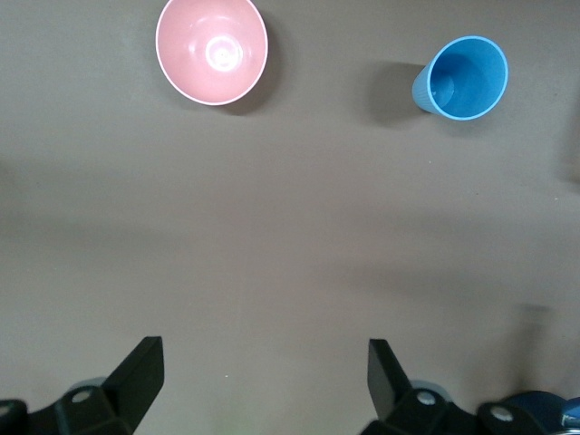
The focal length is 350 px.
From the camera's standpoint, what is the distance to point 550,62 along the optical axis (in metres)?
0.45

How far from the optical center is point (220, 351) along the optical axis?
582 millimetres

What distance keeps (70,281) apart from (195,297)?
0.21 meters

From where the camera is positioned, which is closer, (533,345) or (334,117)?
(334,117)

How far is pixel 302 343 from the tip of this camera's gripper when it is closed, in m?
0.43

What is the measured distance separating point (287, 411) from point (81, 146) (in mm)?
543

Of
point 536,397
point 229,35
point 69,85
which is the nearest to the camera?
point 229,35

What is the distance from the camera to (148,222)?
0.53m

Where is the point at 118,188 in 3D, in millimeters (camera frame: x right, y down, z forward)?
(-259, -46, 520)

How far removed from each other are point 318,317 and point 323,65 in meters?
0.37

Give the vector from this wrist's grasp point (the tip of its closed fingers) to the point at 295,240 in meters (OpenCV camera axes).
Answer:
(0.016, -0.027, 0.363)

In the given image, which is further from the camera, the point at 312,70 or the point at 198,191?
the point at 198,191

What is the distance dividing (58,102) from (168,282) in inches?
11.97

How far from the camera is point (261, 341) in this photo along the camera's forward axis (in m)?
0.57

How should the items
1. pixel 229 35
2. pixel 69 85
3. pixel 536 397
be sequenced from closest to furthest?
pixel 229 35 → pixel 69 85 → pixel 536 397

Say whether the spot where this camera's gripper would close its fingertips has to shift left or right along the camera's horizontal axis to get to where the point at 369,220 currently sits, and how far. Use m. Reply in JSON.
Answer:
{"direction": "right", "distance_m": 0.124}

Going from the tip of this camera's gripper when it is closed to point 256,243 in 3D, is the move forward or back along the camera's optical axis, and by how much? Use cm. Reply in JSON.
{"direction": "forward", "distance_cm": 36.7}

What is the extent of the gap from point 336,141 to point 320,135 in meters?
0.02

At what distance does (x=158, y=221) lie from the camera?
0.53 metres

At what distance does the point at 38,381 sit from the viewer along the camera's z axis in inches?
24.26

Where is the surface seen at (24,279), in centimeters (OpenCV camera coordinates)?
(-43.6, 9.9, 56.6)

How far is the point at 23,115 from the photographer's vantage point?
500 mm

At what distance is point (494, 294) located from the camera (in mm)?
533

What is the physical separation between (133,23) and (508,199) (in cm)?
57.2

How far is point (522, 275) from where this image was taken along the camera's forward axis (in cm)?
52.4

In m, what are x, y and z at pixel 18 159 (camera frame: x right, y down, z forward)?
(-0.407, -0.089, 0.516)
